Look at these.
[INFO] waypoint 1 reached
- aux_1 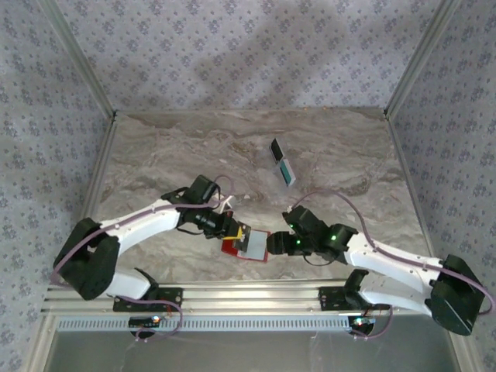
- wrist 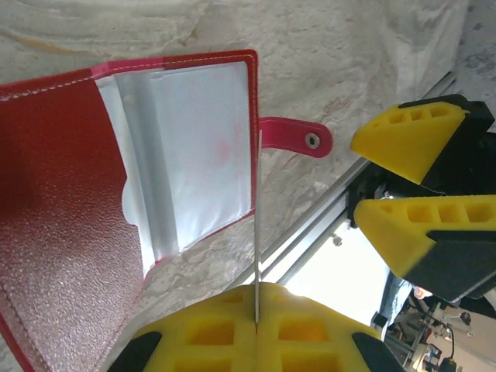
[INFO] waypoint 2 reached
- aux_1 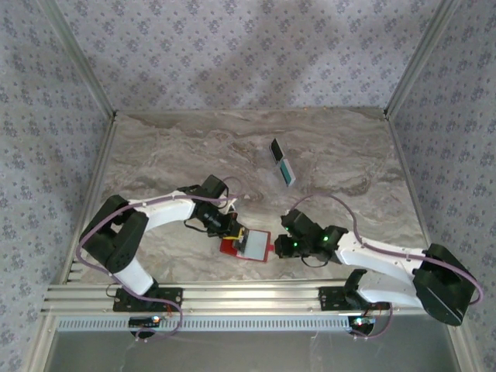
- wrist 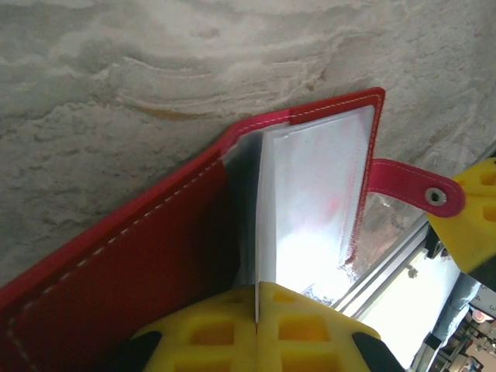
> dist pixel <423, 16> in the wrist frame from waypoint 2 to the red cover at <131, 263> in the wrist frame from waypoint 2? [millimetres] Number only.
167
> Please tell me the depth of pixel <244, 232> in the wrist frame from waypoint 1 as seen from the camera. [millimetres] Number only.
224
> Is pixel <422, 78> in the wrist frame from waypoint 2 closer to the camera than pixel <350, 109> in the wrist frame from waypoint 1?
yes
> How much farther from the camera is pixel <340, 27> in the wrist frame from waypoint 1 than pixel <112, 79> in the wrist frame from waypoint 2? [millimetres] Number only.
161
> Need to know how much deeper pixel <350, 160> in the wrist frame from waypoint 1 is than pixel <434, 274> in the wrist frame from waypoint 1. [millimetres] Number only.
181
